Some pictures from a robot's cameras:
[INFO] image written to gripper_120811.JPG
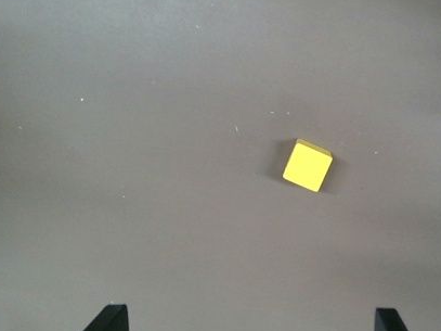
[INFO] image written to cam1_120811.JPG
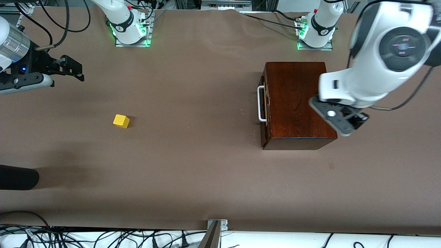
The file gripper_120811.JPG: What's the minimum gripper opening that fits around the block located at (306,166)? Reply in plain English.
Roughly 2.2 in.
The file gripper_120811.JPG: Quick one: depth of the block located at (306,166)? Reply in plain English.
Looks like 21.6 in.
